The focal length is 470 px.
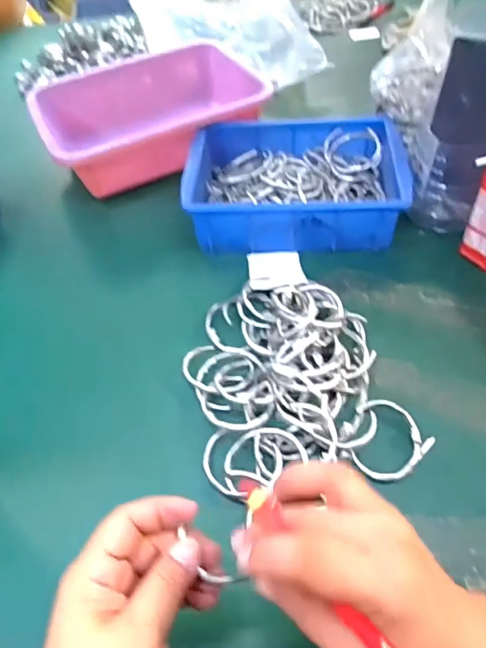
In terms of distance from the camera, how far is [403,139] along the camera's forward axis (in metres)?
0.575

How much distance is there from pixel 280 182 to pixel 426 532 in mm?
370

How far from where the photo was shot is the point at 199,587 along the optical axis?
26.2 cm

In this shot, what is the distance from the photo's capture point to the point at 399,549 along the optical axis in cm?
21.7

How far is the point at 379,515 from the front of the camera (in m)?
0.229

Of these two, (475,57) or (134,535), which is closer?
(134,535)

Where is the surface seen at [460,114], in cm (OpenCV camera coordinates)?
(22.8, -21.9, 49.2)

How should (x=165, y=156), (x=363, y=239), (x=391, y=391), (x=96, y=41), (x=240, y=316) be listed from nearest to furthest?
1. (x=391, y=391)
2. (x=240, y=316)
3. (x=363, y=239)
4. (x=165, y=156)
5. (x=96, y=41)

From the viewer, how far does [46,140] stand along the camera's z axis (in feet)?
1.884

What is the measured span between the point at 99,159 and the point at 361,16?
2.178ft

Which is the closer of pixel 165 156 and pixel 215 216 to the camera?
pixel 215 216

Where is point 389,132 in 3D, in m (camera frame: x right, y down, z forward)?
(0.173, -0.226, 0.553)

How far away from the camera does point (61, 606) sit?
22.6cm

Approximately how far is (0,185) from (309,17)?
0.665 m

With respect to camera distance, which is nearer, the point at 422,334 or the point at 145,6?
the point at 422,334

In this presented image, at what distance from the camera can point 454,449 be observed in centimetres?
38.2

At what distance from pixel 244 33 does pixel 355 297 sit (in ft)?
2.141

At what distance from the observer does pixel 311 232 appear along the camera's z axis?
1.698 feet

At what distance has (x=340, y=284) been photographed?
19.77 inches

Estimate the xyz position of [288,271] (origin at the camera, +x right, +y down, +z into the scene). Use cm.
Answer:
(4.9, -5.7, 51.1)

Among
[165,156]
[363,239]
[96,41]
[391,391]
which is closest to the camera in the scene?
[391,391]

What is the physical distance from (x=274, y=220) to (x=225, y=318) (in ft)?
0.409

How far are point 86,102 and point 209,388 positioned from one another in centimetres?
51.6
